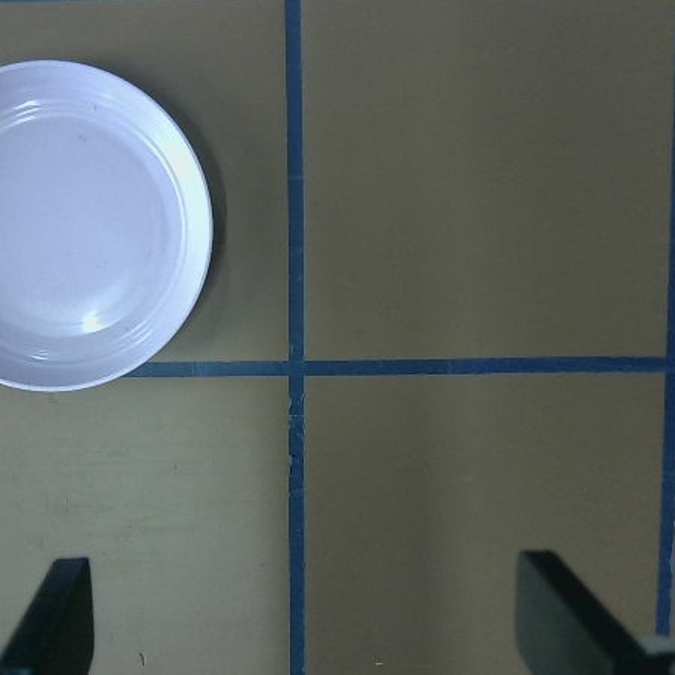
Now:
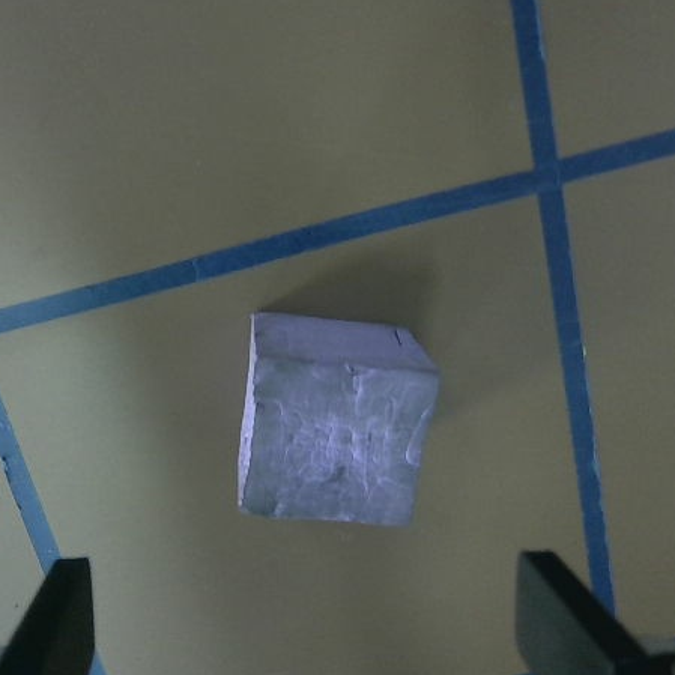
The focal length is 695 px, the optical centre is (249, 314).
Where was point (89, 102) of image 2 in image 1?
[415, 255]
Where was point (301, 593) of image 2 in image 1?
[456, 605]
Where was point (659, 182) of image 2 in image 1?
out of view
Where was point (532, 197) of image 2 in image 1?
[662, 374]
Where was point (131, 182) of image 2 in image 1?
[426, 305]
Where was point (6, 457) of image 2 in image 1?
[294, 456]
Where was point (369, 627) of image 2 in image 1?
[495, 644]
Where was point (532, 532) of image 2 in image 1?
[621, 601]
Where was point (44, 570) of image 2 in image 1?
[290, 542]
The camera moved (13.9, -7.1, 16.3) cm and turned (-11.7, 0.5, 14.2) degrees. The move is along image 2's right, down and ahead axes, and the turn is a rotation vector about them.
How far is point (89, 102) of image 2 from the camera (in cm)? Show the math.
Same point in image 1: (415, 255)
Lens distortion: small
Without the rotation = (415, 255) rotated by (11.7, -0.5, -14.2) degrees = (378, 68)
Shift in x = 378 - 89 = 289 px
Pixels from centre = 378 - 249 = 129 px
Depth = (focal length * move right - pixels from centre * move ahead) / shift = (695 * 13.9 - 129 * 16.3) / 289 = (9660.5 - 2102.7) / 289 = 7557.8 / 289 = 26.2 cm
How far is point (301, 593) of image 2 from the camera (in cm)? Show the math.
Same point in image 1: (456, 605)
Lens distortion: small
Without the rotation = (456, 605) rotated by (11.7, -0.5, -14.2) degrees = (483, 396)
Shift in y = 396 - 593 = -197 px
Pixels from centre = 396 - 314 = 82 px
Depth = (focal length * move down - pixels from centre * move ahead) / shift = (695 * (-7.1) - 82 * 16.3) / (-197) = (-4934.5 - 1336.6) / (-197) = -6271.1 / (-197) = 31.8 cm
